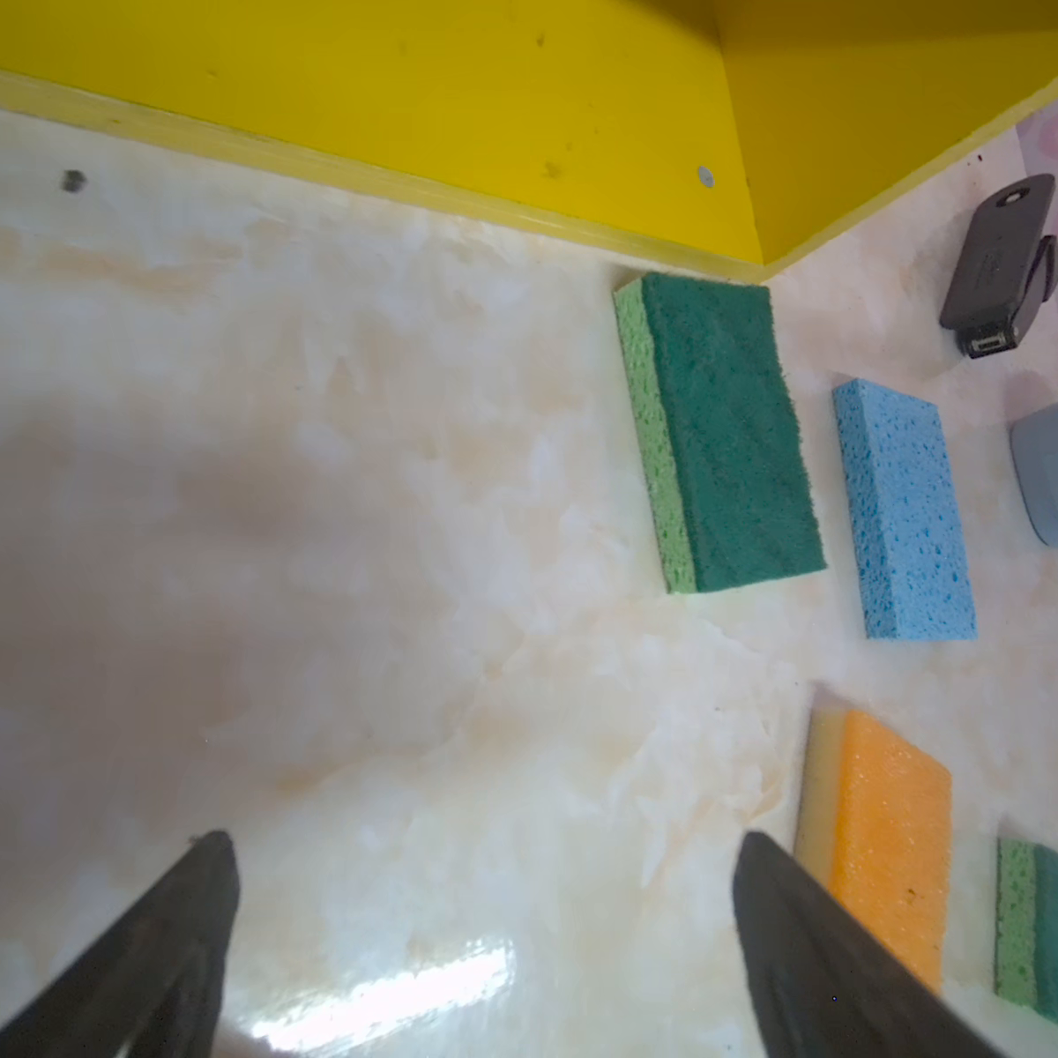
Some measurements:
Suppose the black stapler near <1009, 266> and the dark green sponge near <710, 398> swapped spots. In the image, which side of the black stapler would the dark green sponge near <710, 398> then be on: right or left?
right
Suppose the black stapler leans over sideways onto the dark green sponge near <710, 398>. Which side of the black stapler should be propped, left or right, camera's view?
left
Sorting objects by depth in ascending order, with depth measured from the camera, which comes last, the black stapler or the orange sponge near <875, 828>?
the black stapler
